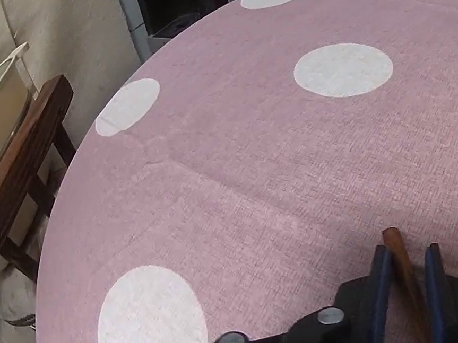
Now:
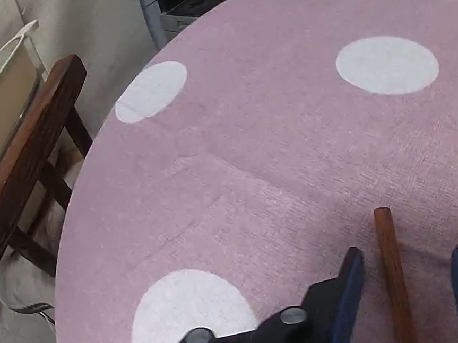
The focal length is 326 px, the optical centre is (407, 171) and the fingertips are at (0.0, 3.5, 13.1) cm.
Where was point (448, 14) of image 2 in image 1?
[409, 18]
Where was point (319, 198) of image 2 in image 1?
[265, 195]
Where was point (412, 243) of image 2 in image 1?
[350, 237]
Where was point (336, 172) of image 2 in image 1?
[283, 171]
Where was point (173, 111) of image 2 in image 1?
[145, 123]
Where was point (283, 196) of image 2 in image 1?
[233, 195]
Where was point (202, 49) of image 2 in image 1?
[175, 64]
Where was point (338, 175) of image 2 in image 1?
[285, 175]
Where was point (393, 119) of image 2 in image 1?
[342, 119]
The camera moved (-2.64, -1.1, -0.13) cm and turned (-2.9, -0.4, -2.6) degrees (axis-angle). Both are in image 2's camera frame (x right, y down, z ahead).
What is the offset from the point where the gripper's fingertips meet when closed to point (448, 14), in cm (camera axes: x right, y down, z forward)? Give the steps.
Same point in image 1: (409, 18)
Lens distortion: too large to triangulate
Depth by eye ≈ 26.7 cm
Right of the camera ≈ 3.6 cm
Down from the camera ≈ -14.1 cm
From the fingertips = (right, down, depth) - fingertips = (3.6, -14.1, 26.7) - (0.0, 3.5, 13.1) = (3.6, -17.6, 13.6) cm
Would closing now pinch that exact spot? no
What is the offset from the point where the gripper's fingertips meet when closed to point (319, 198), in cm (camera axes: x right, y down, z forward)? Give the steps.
Same point in image 1: (265, 195)
Lens distortion: too large to triangulate
Depth by eye ≈ 14.7 cm
Right of the camera = (x - centre x) × depth / focal length = (319 - 407) × 14.7 / 326 = -4.0 cm
Down from the camera = (y - centre y) × depth / focal length = (198 - 171) × 14.7 / 326 = 1.2 cm
From the fingertips = (right, down, depth) - fingertips = (-4.0, 1.2, 14.7) - (0.0, 3.5, 13.1) = (-4.0, -2.3, 1.6) cm
Would closing now pinch that exact spot? no
